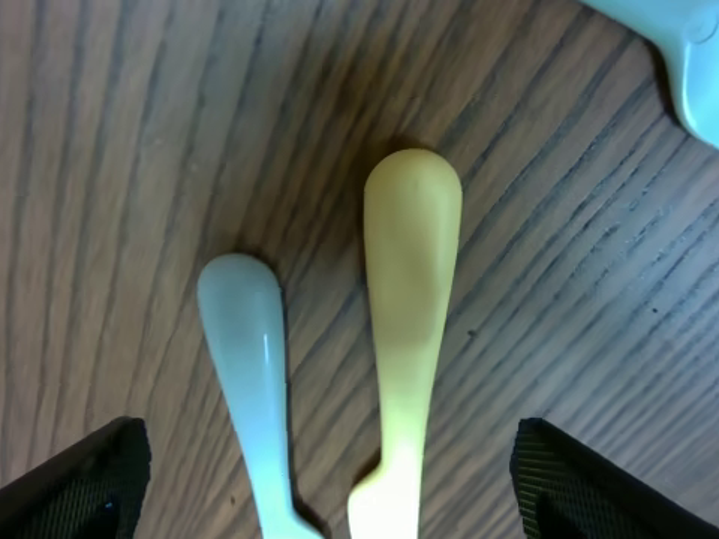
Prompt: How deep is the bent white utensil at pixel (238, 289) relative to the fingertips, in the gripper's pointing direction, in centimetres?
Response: About 4.0 cm

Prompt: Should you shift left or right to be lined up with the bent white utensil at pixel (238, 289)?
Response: Left

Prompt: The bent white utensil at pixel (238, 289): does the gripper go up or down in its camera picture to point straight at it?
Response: Up

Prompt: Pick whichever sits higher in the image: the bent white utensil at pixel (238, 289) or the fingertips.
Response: The bent white utensil at pixel (238, 289)

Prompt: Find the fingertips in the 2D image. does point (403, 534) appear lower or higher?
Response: Lower

